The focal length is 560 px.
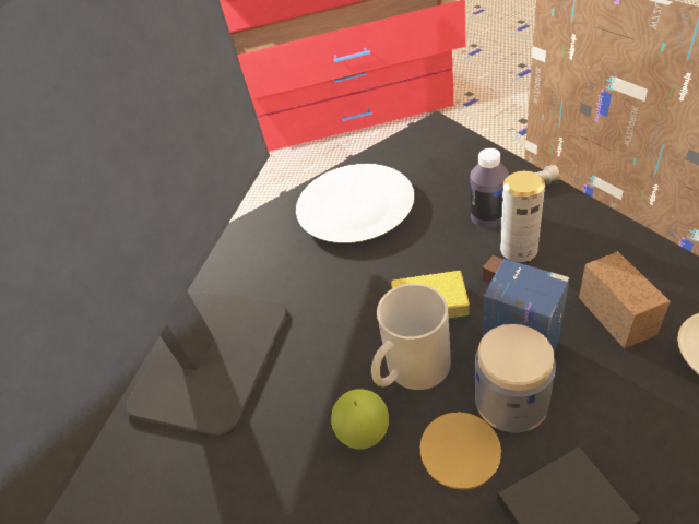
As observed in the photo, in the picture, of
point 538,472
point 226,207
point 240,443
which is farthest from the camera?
point 226,207

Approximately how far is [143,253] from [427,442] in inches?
15.45

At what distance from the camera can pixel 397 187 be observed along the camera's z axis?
0.972 m

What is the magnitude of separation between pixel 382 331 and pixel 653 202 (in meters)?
0.801

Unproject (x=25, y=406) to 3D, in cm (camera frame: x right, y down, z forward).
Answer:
(-28.9, 12.9, 49.7)

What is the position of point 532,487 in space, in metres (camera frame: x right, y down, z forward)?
(0.190, 0.234, 0.579)

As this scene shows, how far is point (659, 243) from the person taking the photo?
0.806m

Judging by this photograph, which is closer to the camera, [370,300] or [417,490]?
[417,490]

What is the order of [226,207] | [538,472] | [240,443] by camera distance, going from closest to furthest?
[538,472] → [240,443] → [226,207]

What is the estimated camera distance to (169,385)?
76.3cm

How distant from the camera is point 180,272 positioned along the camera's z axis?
2.288ft

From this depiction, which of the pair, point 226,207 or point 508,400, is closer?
point 508,400

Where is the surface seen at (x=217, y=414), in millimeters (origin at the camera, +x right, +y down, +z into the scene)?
(-170, 197, 719)

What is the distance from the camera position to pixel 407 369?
2.222 ft

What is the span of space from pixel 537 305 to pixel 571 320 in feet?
0.519

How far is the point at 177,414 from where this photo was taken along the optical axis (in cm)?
72.9

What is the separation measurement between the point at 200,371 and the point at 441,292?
1.153ft

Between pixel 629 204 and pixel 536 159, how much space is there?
26.3 cm

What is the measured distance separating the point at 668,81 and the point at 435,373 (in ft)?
2.357

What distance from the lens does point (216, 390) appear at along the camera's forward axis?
2.444ft

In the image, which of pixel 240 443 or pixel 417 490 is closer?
pixel 417 490

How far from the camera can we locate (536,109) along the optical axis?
4.272ft

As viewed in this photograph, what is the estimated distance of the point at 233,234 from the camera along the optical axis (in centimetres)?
97.8
